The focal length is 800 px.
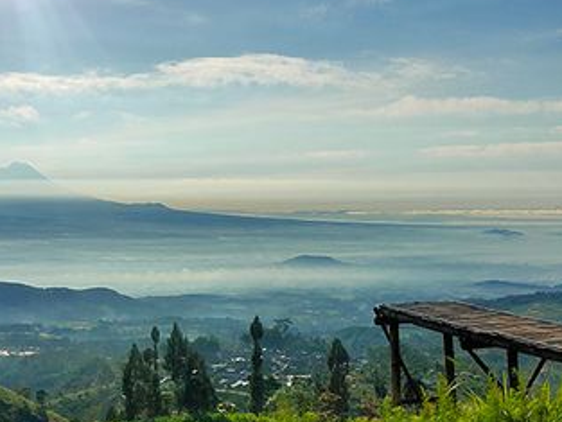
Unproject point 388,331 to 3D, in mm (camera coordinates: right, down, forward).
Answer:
(1670, 1942, 13167)

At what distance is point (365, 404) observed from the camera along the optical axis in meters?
9.40

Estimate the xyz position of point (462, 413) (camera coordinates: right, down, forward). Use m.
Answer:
(1.19, 1.37, 5.57)

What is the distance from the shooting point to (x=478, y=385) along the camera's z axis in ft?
27.6

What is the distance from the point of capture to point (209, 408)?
208 feet

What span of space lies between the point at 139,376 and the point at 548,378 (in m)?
61.0

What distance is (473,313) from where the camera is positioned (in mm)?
12525

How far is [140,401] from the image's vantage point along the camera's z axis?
64773mm

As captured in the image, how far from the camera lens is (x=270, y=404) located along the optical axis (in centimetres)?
688

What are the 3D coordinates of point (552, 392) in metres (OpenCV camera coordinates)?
(2.07, 1.42, 6.59)

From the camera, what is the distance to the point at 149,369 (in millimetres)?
68477

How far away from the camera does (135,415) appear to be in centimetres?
6390

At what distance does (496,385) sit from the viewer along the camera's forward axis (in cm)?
596
